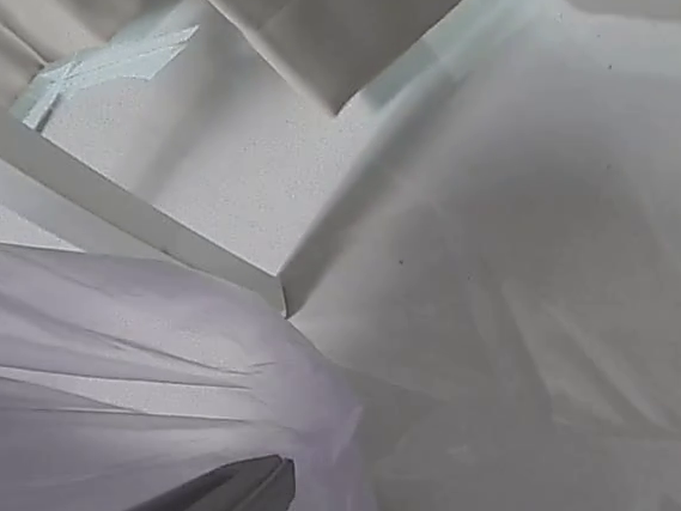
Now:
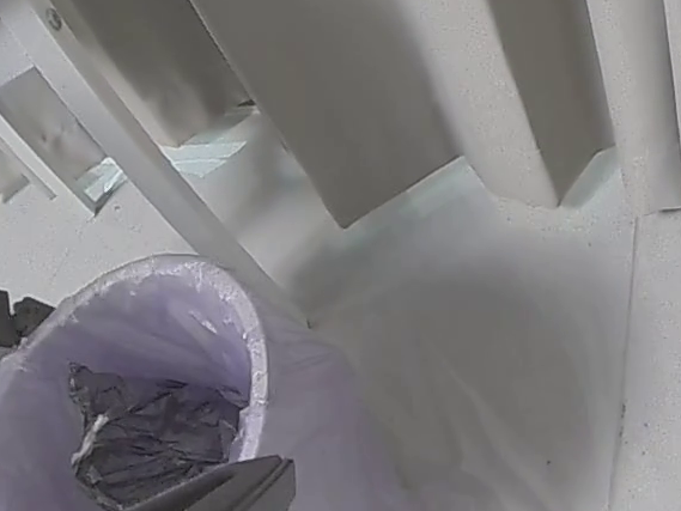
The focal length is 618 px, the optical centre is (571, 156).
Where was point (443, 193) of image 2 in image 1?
[494, 24]
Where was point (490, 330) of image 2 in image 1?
[620, 271]
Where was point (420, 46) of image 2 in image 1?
out of view
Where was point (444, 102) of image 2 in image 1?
out of view
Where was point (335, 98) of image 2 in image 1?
out of view
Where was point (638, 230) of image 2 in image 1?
out of view
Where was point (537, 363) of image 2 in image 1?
out of view
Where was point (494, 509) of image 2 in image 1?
out of view
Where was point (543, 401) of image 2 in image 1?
out of view
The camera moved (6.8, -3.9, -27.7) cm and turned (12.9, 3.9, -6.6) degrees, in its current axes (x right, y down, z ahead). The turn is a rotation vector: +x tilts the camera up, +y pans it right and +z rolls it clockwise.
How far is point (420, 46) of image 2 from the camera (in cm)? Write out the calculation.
Same point in image 1: out of view, so can't triangulate
Estimated depth ≈ 57.2 cm
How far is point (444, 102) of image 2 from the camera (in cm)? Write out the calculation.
Same point in image 1: out of view, so can't triangulate
Estimated depth ≈ 60.8 cm
